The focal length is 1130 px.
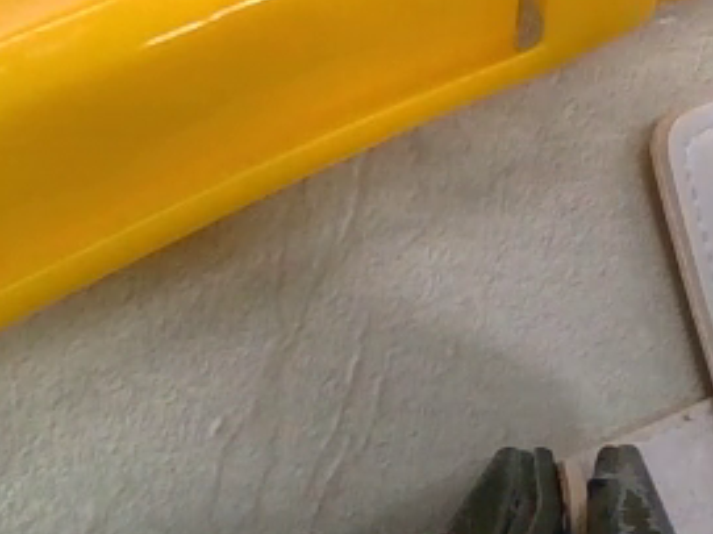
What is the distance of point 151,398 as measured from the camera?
5.49 inches

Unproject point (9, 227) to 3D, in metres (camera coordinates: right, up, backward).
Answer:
(-0.027, 0.003, -0.100)

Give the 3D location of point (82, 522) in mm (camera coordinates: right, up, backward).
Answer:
(-30, -29, -139)

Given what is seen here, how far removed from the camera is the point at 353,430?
14.6 cm

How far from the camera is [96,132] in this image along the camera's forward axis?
0.098 m

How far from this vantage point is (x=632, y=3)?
114 millimetres

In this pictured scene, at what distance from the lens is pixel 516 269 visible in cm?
15.0

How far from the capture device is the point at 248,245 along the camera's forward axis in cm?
14.1

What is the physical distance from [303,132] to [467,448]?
5.9 centimetres

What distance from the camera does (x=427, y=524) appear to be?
149mm

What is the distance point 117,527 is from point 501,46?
7.2 centimetres

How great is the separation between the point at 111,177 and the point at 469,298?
0.195 ft

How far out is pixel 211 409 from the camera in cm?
14.1

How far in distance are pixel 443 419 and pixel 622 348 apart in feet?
0.090

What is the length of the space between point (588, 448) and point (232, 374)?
1.93 inches

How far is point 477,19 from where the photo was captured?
0.352 ft

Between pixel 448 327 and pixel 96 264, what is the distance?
0.181 feet

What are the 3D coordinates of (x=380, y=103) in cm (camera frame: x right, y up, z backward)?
(0.3, 1.5, -11.0)
